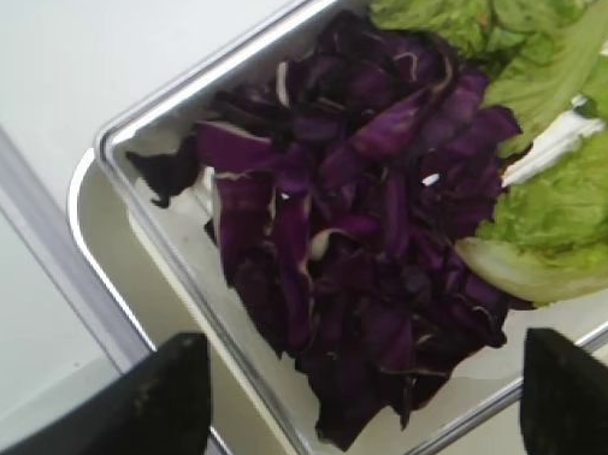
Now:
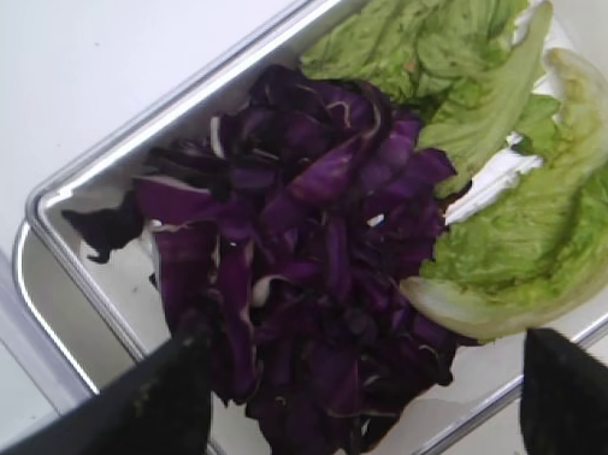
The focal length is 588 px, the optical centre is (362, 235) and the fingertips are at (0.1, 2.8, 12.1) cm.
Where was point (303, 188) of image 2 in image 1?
[365, 141]
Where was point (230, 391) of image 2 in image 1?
[285, 343]
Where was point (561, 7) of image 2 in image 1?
out of view
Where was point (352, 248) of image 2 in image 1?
[410, 205]
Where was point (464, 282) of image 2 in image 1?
[522, 244]
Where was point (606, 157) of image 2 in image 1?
out of view
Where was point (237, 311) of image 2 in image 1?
[295, 263]
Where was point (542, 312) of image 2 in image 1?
[603, 276]
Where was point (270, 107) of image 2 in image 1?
[337, 55]
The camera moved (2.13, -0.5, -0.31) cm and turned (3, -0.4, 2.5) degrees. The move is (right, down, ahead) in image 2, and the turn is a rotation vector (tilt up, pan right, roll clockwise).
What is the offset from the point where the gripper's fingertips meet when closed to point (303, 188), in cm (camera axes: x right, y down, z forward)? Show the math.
In image 1: (365, 141)
Lens distortion: small
Without the rotation = (365, 141) rotated by (-3, 0.4, -2.5) degrees = (366, 172)
Parallax in x = 366 - 303 = 63 px
Pixels from centre = 366 - 362 = 4 px
Depth = (focal length * move right - pixels from centre * move ahead) / parallax = (588 * 2.13 - 4 * (-0.31)) / 63 = (1252.44 - (-1.24)) / 63 = 1253.68 / 63 = 19.9 cm
Right of the camera = (x - centre x) * depth / focal length = (303 - 362) * 19.9 / 588 = -2.0 cm
Down from the camera = (y - centre y) * depth / focal length = (188 - 235) * 19.9 / 588 = -1.6 cm
Offset = (right, down, depth) - fingertips = (-2.0, -1.6, 19.9) - (0.1, 2.8, 12.1) = (-2.1, -4.4, 7.8) cm
Would closing now pinch that exact spot? no
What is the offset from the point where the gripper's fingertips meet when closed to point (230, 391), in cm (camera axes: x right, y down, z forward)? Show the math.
In image 1: (285, 343)
Lens distortion: small
Without the rotation = (285, 343) rotated by (-3, 0.4, -2.5) degrees = (294, 378)
Parallax in x = 294 - 230 = 64 px
Pixels from centre = 294 - 362 = -68 px
Depth = (focal length * move right - pixels from centre * move ahead) / parallax = (588 * 2.13 - (-68) * (-0.31)) / 64 = (1252.44 - 21.08) / 64 = 1231.36 / 64 = 19.2 cm
Right of the camera = (x - centre x) * depth / focal length = (230 - 362) * 19.2 / 588 = -4.3 cm
Down from the camera = (y - centre y) * depth / focal length = (391 - 235) * 19.2 / 588 = 5.1 cm
Offset = (right, down, depth) - fingertips = (-4.3, 5.1, 19.2) - (0.1, 2.8, 12.1) = (-4.4, 2.3, 7.1) cm
Would closing now pinch that exact spot? no
